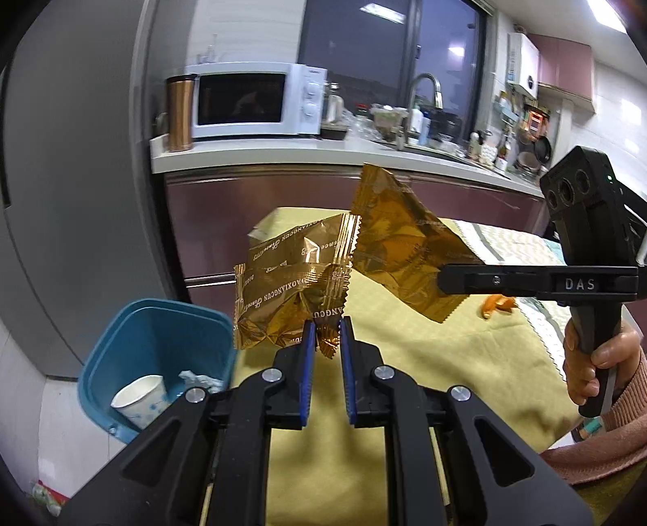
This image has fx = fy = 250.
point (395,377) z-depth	8 cm
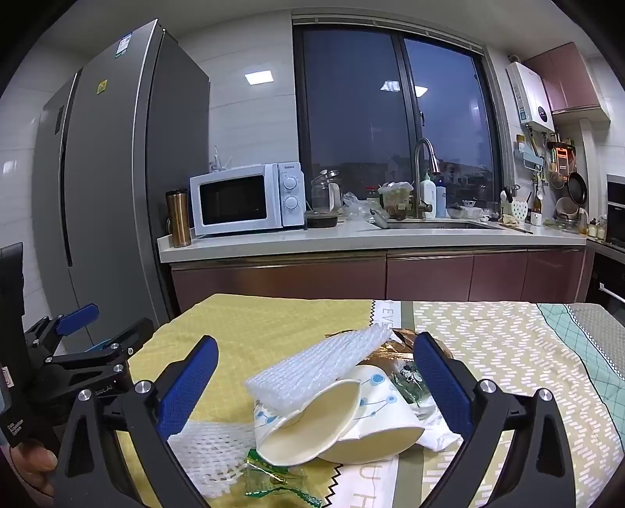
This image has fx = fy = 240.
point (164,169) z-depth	72 cm
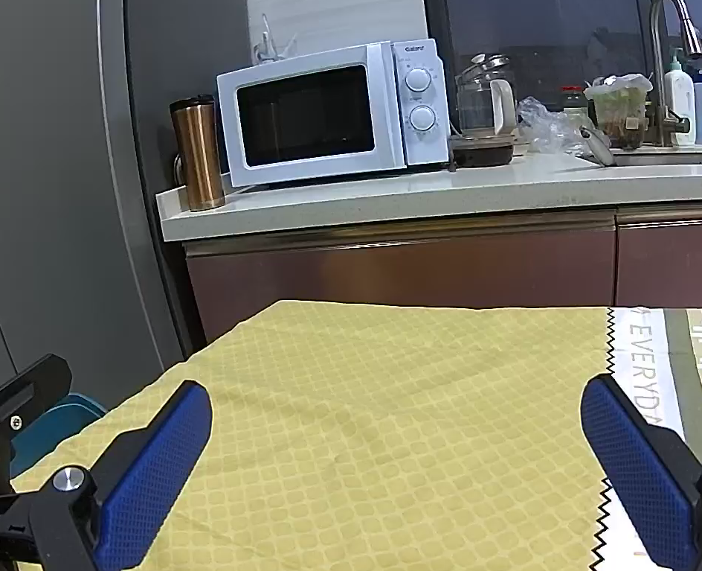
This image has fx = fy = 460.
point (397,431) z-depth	28 cm
